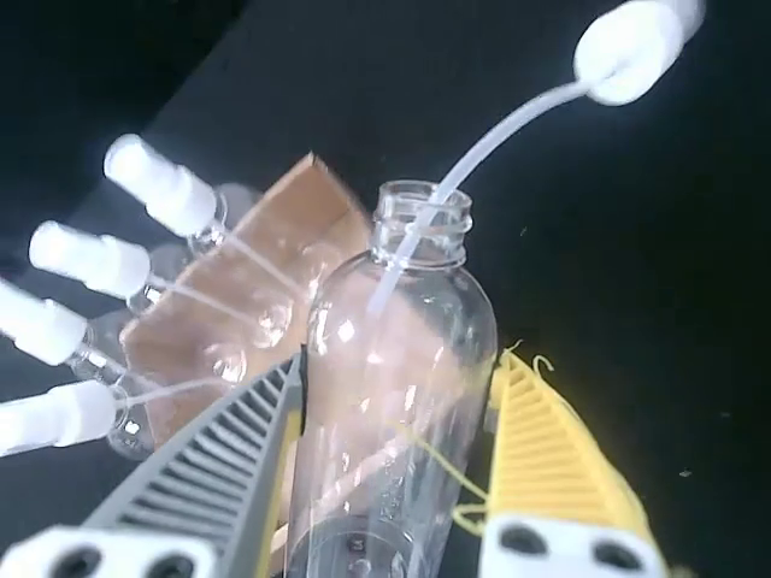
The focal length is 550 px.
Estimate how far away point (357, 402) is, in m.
0.117
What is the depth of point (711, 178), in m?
0.249
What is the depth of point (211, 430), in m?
0.098
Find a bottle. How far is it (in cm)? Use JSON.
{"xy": [392, 372], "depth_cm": 11.4}
